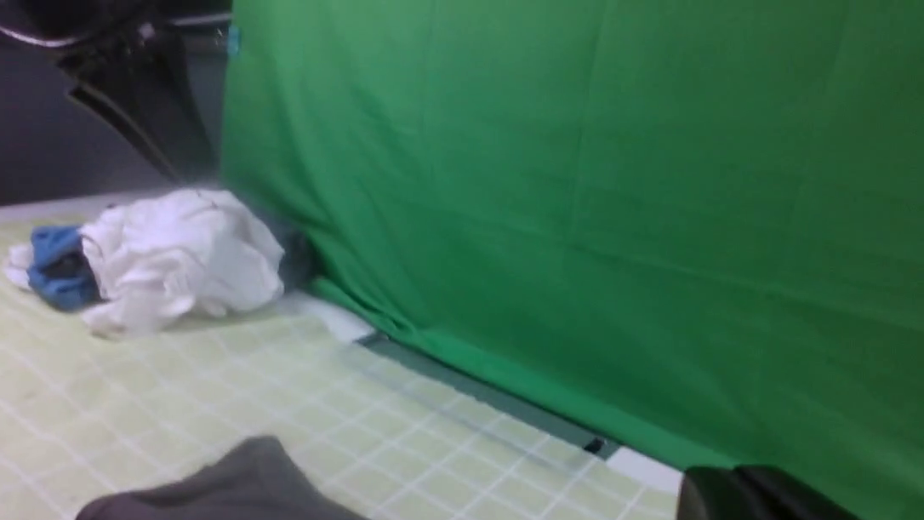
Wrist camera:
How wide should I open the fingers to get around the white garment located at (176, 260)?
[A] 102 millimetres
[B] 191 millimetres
[B]
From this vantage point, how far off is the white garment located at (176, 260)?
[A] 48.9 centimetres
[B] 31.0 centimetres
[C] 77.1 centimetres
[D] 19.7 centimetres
[C]
